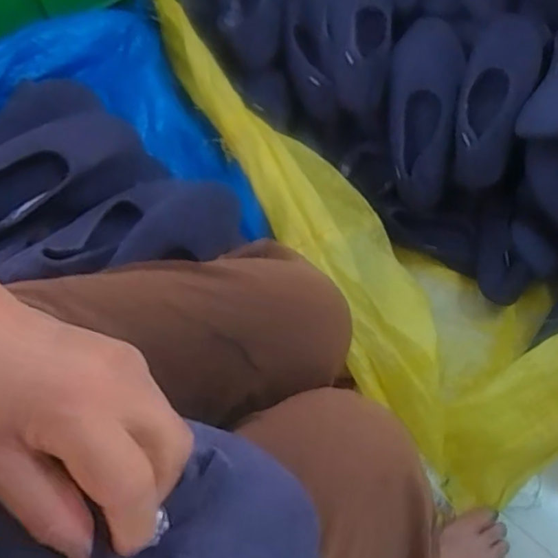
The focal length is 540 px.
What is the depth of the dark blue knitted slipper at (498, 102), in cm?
78.4
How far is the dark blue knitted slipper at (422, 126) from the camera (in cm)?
82.1
